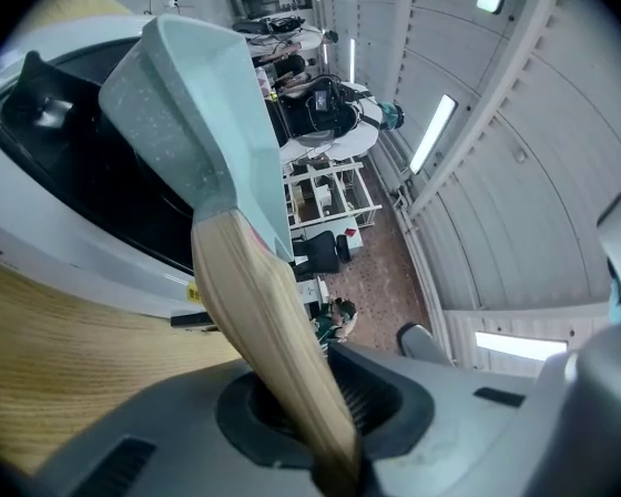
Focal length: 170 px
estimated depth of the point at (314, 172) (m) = 2.92
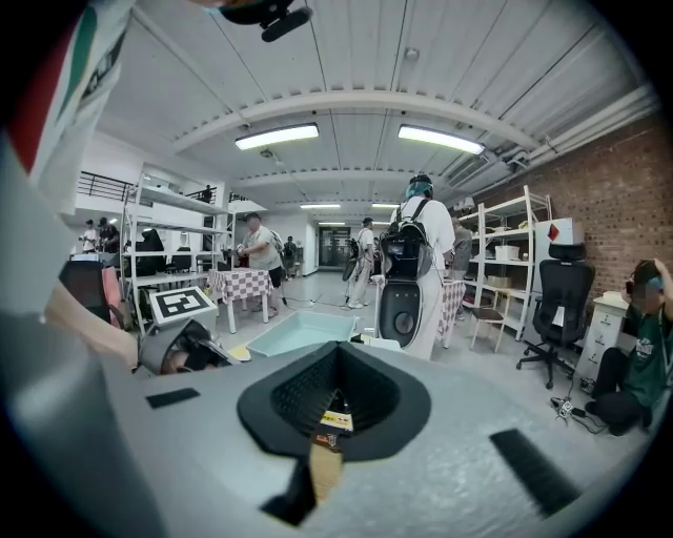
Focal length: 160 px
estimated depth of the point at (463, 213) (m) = 2.79
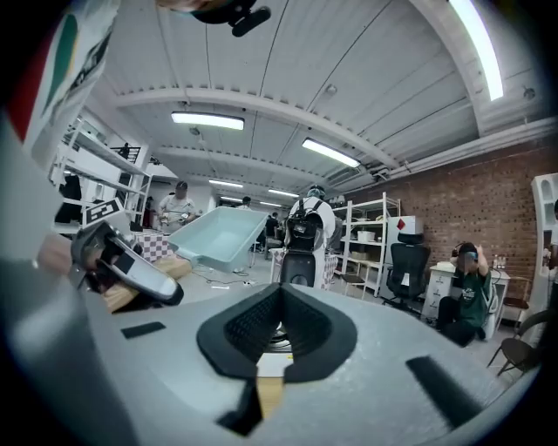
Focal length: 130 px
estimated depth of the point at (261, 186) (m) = 4.68
